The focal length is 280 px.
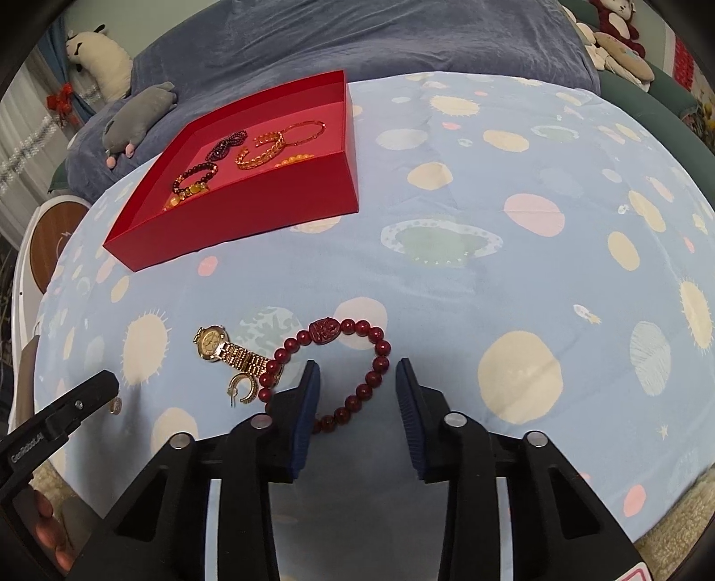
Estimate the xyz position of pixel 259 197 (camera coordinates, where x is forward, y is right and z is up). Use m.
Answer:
(0.163, -0.064, 0.067)

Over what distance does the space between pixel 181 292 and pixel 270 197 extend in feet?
0.335

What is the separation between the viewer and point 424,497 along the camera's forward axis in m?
0.097

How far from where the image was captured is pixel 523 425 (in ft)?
0.337

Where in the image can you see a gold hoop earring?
[243, 389]

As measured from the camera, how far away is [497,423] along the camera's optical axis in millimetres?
107

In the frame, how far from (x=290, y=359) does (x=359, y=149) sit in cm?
19.3

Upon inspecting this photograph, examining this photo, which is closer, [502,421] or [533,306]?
[502,421]

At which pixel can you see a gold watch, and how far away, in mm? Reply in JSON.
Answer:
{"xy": [223, 349], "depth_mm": 149}

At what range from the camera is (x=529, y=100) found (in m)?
0.251

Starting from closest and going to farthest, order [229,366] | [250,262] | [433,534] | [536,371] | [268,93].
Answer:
[433,534] < [536,371] < [229,366] < [250,262] < [268,93]

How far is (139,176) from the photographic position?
375mm

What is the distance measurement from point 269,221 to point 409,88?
0.298m

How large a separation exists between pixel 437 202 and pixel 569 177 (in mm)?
136

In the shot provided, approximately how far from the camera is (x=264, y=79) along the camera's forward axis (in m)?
0.651

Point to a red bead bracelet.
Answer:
(352, 371)

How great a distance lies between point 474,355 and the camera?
0.124 metres

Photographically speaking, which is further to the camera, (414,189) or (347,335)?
(414,189)

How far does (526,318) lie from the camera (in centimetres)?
12.7

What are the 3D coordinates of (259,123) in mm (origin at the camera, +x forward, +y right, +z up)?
(311, -139, 248)
